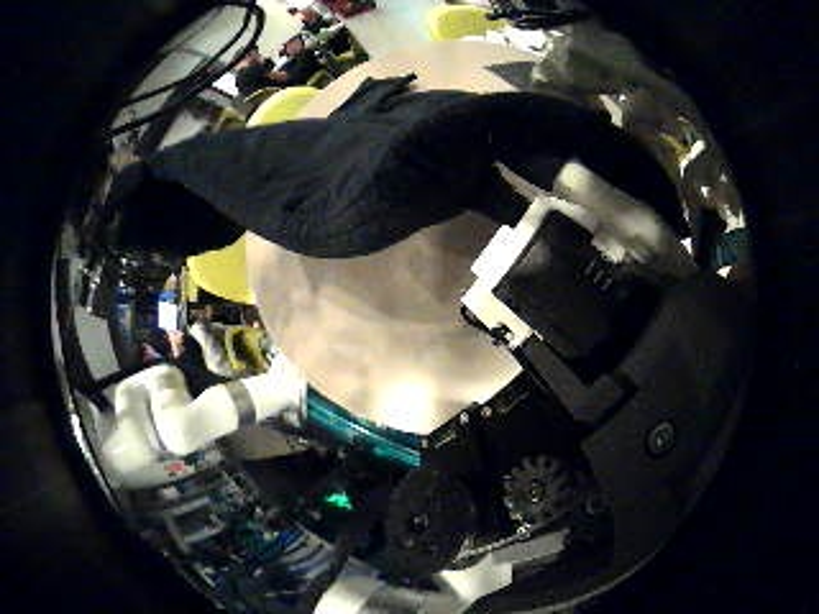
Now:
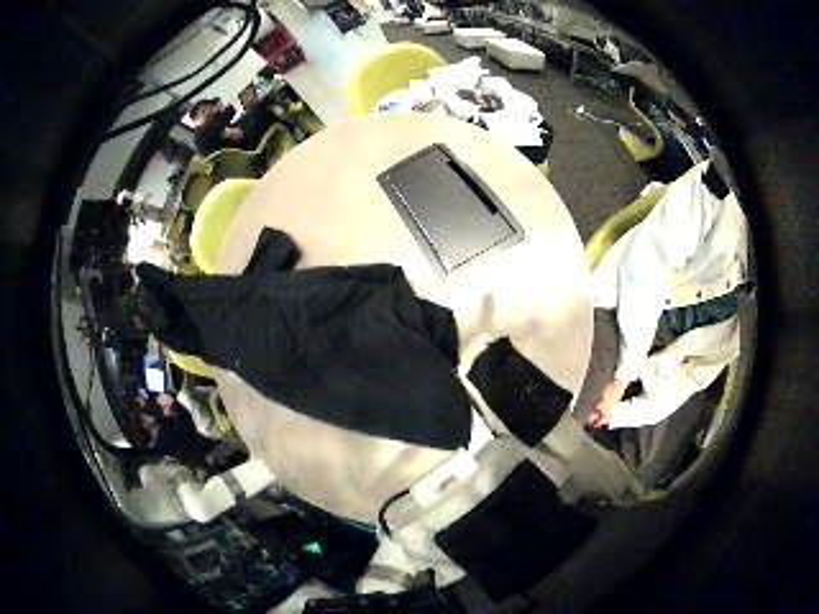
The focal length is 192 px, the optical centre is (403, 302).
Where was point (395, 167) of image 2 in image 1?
[502, 64]
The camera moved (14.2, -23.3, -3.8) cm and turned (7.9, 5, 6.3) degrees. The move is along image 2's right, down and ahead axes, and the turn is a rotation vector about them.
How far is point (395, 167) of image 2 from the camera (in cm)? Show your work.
In image 1: (502, 64)
Lens distortion: too large to triangulate
Depth ≈ 29.4 cm
